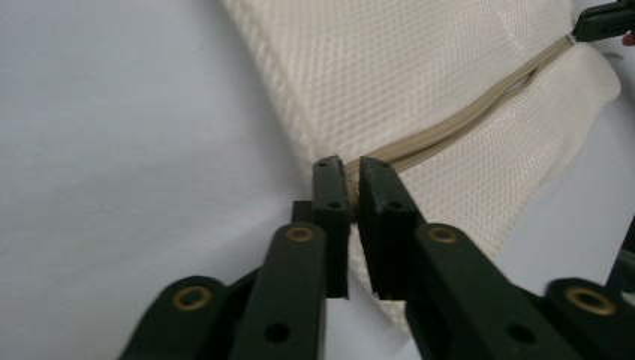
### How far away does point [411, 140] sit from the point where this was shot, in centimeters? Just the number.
18.1

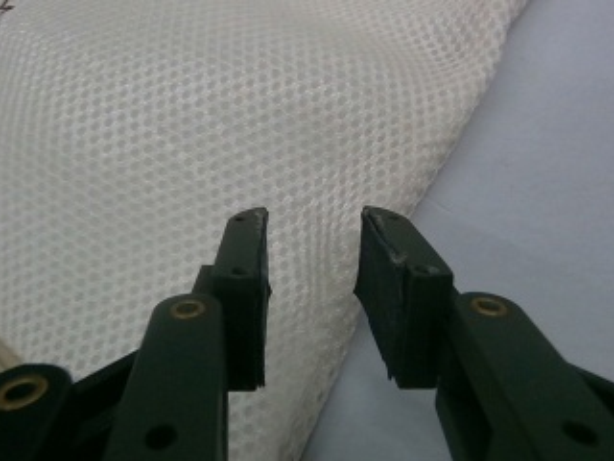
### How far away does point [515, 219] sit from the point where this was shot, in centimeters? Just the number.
12.8

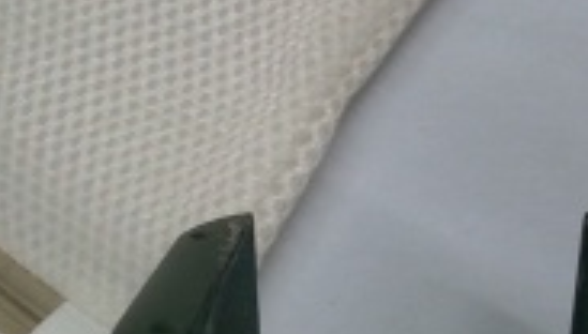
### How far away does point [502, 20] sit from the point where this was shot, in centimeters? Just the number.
17.3

